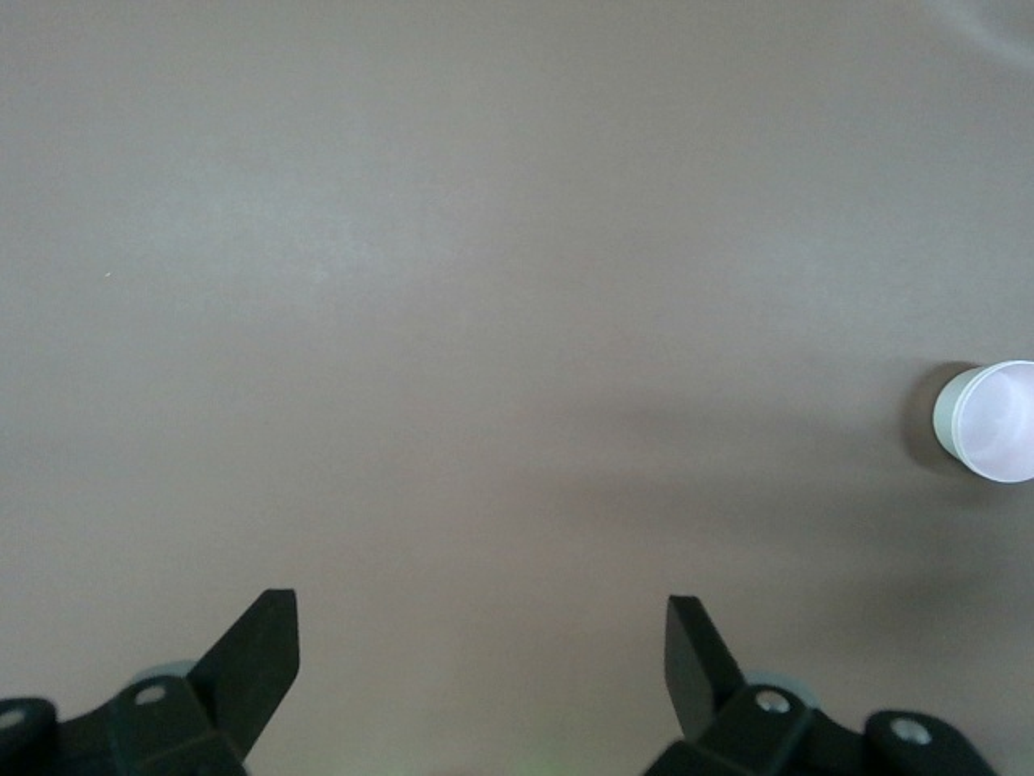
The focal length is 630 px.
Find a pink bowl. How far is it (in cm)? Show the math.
Position in the image: (987, 421)
Endpoints: (981, 367), (981, 477)
Size in the image = 477 - 367 = 110 px
Actual size ≈ 10.9 cm
Depth = focal length × actual size / size in the image = 630 × 10.9 / 110 = 62.4 cm
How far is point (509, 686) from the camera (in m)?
0.676
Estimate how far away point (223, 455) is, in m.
0.635
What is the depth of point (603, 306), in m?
0.627
